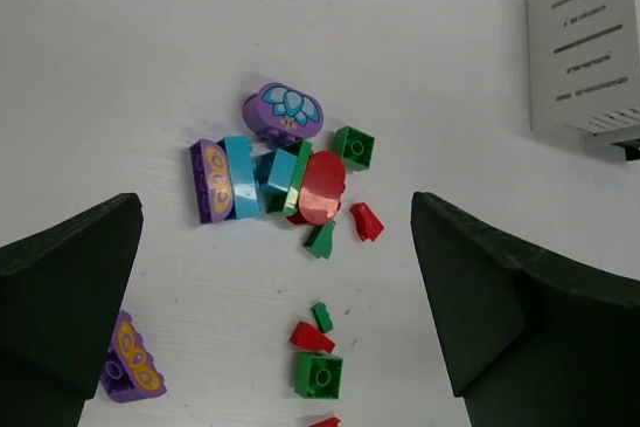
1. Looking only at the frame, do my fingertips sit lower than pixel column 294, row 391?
Nope.
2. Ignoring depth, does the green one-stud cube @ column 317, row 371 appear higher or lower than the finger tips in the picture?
The green one-stud cube @ column 317, row 371 is lower in the picture.
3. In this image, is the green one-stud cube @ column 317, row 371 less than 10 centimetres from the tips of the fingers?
Nope
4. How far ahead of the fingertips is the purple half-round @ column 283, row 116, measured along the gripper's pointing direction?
That'd be 7.0 inches.
